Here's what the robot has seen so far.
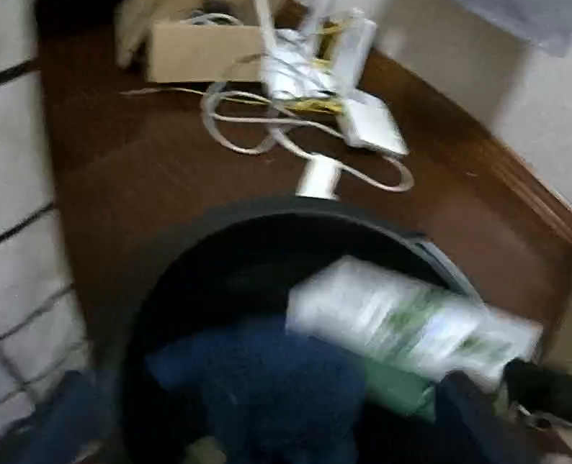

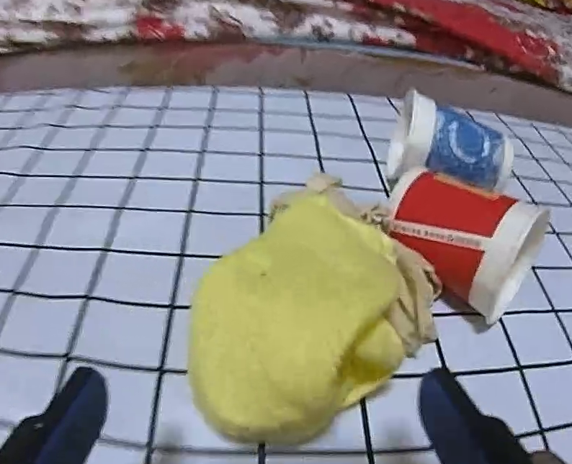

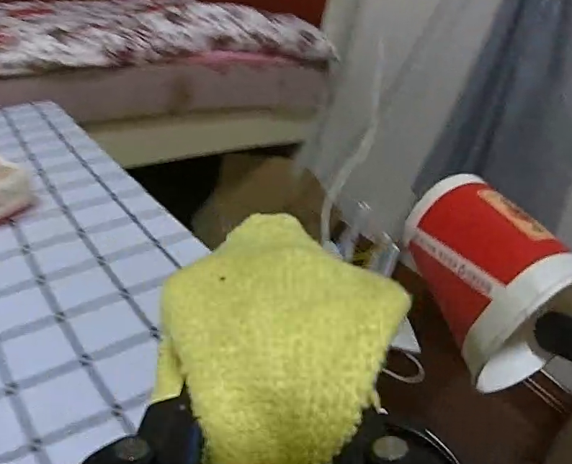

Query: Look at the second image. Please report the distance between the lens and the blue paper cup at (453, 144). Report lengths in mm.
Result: Around 283 millimetres
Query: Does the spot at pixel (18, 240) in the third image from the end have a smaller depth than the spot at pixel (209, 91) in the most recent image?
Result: Yes
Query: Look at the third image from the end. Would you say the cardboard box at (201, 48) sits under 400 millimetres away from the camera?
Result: No
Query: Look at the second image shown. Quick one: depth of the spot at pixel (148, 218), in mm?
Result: Around 265 millimetres
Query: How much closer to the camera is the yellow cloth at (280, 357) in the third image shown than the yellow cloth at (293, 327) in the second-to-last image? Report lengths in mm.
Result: 39 millimetres
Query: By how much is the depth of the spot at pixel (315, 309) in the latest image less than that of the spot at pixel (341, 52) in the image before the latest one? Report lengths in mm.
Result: 369 millimetres
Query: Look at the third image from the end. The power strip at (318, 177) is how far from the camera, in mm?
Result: Around 556 millimetres
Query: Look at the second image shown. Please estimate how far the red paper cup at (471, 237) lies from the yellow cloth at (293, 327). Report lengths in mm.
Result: Around 114 millimetres
